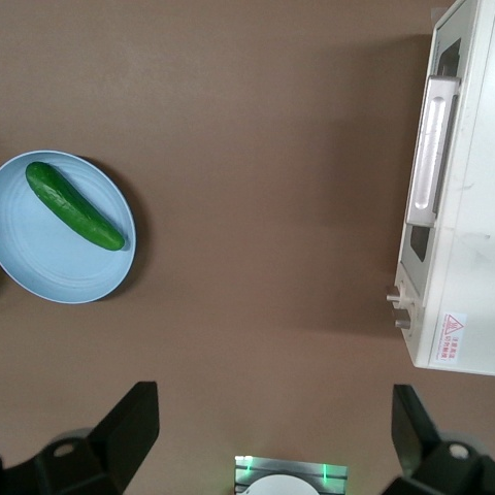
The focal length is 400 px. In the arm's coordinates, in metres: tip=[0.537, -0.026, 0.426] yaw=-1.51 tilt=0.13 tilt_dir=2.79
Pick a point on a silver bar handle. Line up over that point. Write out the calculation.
Silver bar handle: at (441, 88)
Where the gripper would land: (317, 212)
Offset right in the picture: about 0.116 m
Offset up in the picture: about 0.138 m
Picture right, in the arm's axes = (cos(yaw), sin(yaw)) = (cos(-1.51), sin(-1.51)) = (0.061, -0.998)
Picture up, in the arm's axes = (-sin(yaw), cos(yaw)) = (0.998, 0.061)
Move = offset right * picture right + offset up * picture up = 0.116 * (0.061, -0.998) + 0.138 * (0.998, 0.061) = (0.145, -0.107) m
Target = tip + move = (0.537, -0.026) + (0.145, -0.107) = (0.682, -0.133) m
Distance to move = sqrt(0.145^2 + (-0.107)^2) = 0.180 m
Already lined up (within 0.02 m)? 0.180 >= 0.02, so no
